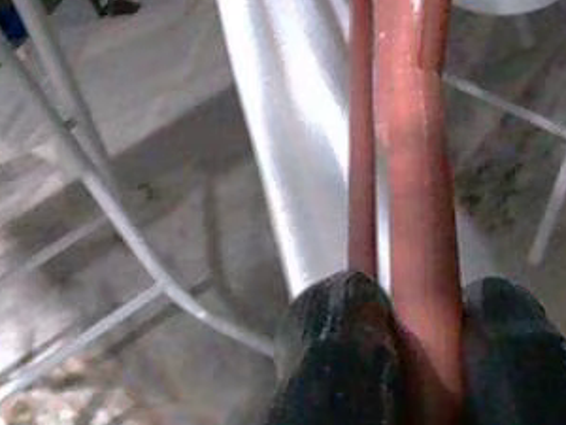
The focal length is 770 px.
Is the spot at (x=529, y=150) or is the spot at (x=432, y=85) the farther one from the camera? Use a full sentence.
Between the spot at (x=529, y=150) and the spot at (x=432, y=85), the greater distance from the camera belongs to the spot at (x=529, y=150).
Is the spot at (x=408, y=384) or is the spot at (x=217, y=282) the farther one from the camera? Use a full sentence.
Between the spot at (x=408, y=384) and the spot at (x=217, y=282), the greater distance from the camera belongs to the spot at (x=217, y=282).
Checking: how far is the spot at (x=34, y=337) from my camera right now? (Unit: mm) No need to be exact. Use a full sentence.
In this image, the depth of the spot at (x=34, y=337) is roughly 1212 mm.
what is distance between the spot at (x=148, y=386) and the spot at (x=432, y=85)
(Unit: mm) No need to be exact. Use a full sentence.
distance from the spot at (x=148, y=386) to the spot at (x=432, y=85) is roughly 1022 mm
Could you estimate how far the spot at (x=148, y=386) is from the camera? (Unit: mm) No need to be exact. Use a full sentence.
The estimated depth of the spot at (x=148, y=386) from the camera is 1063 mm.
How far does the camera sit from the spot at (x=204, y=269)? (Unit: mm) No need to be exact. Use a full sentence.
The depth of the spot at (x=204, y=269) is 1201 mm.
